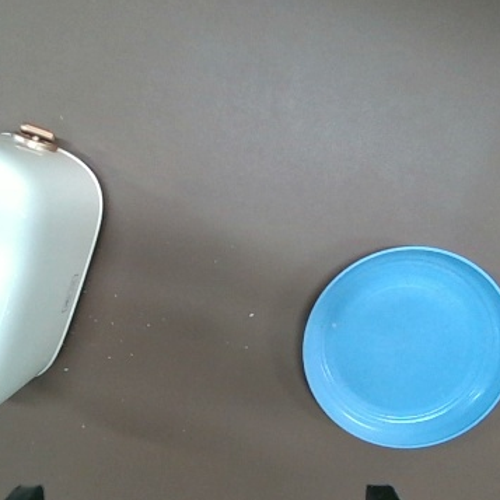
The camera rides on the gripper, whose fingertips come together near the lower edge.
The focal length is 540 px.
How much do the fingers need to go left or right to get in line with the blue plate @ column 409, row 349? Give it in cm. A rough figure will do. Right: 17cm
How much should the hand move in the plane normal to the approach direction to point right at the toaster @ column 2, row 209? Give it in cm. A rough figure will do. Left: 15cm / up: 10cm
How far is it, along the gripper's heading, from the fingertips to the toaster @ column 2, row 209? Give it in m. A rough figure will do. 0.21m
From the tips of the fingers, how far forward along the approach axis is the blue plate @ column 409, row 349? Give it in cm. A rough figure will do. 37cm
